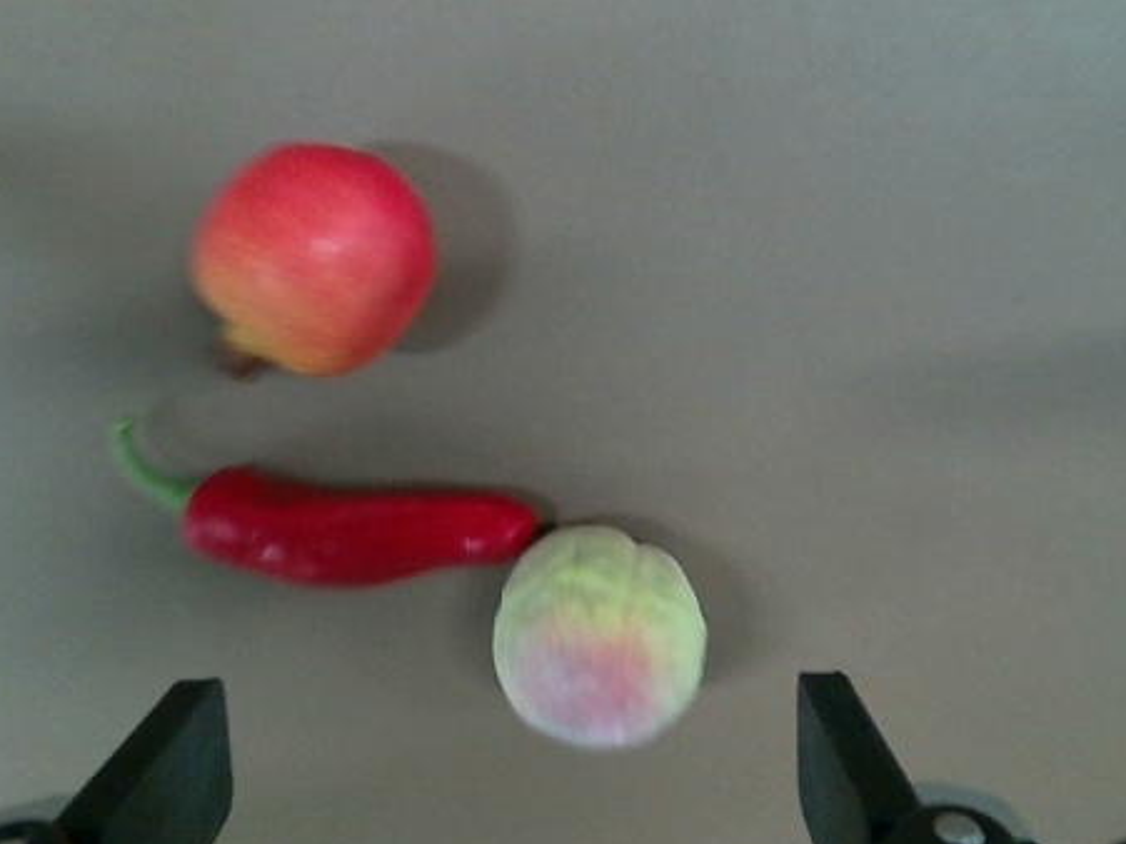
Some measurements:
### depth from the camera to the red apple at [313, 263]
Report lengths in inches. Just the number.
11.7

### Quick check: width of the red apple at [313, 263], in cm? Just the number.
7.7

